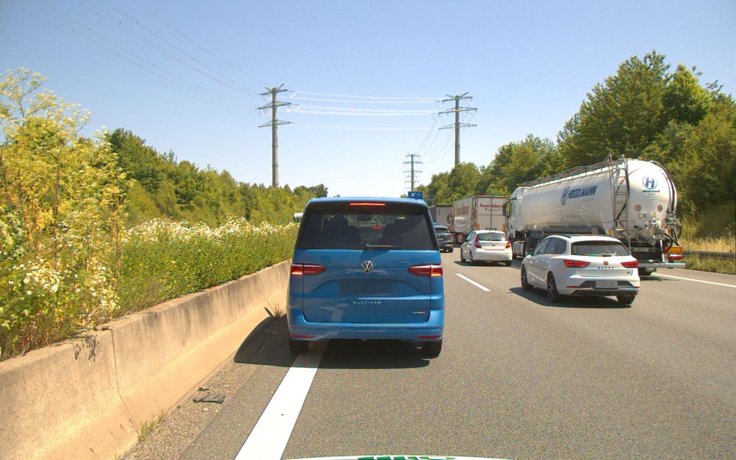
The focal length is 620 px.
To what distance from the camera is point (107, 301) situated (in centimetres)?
416

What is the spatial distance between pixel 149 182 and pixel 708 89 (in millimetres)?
61308

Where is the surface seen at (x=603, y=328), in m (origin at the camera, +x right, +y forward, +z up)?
(3.66, 9.88, -1.55)

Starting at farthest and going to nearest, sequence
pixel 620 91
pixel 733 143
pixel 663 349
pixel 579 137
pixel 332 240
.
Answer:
pixel 579 137 > pixel 620 91 > pixel 733 143 > pixel 663 349 > pixel 332 240

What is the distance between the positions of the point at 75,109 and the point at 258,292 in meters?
5.15

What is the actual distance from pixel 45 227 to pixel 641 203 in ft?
61.2

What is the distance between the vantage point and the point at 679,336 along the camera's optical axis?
9049 millimetres

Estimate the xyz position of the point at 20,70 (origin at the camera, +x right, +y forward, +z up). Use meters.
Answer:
(-2.43, 4.25, 1.02)

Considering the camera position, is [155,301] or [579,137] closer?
[155,301]

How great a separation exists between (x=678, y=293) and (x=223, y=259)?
12.3 m

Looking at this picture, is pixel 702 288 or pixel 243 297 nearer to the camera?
pixel 243 297

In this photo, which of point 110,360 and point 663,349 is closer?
point 110,360

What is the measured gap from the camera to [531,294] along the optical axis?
14.9 metres

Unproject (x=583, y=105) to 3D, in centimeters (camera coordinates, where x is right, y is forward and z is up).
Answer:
(2078, 6134, 1141)

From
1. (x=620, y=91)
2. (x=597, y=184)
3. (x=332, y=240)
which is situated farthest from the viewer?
(x=620, y=91)

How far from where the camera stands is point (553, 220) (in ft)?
87.1

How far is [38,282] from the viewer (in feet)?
12.3

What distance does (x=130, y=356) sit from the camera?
4646mm

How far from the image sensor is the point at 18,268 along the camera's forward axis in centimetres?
363

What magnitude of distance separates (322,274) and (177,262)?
1607mm

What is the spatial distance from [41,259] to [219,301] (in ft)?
10.8

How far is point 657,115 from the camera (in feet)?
161

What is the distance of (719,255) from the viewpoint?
80.4ft
